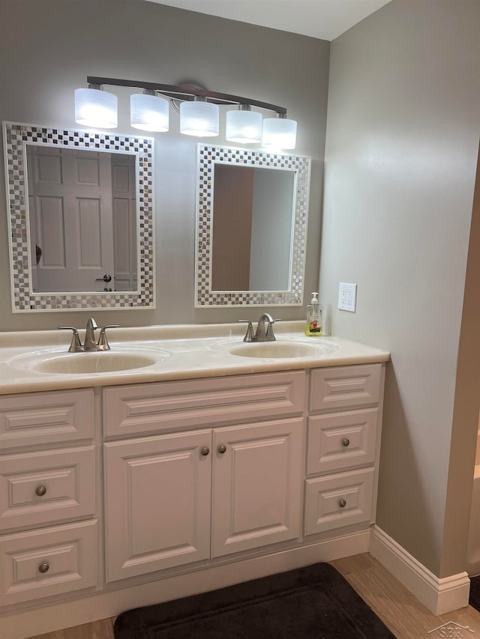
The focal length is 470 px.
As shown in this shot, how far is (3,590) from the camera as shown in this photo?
1.46 metres

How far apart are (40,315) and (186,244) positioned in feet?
2.23

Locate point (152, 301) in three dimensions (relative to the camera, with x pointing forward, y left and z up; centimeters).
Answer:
(207, 38, 8)

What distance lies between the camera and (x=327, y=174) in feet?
7.48

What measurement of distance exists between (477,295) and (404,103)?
2.60 feet

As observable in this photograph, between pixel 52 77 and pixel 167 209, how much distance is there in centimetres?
65

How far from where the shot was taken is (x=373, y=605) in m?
1.73

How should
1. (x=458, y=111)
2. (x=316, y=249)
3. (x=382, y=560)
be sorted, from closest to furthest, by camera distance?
(x=458, y=111), (x=382, y=560), (x=316, y=249)

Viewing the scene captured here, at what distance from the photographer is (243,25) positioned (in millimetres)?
2061

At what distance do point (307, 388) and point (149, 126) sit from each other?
3.92 feet

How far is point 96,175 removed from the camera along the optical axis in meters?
1.90

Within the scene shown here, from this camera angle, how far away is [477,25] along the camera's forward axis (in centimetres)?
148

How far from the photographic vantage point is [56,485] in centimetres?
148

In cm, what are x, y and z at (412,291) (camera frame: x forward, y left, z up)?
(178, -65, 10)

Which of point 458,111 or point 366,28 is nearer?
point 458,111

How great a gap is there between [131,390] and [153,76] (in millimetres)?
1303

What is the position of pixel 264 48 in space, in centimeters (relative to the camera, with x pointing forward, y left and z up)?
(211, -11, 122)

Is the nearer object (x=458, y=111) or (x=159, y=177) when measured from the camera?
(x=458, y=111)

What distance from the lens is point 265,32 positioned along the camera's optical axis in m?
2.10

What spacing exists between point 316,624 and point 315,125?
209 centimetres

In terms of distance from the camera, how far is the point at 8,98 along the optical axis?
1759 millimetres

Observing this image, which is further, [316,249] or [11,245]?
[316,249]

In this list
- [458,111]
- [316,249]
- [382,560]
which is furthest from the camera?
[316,249]
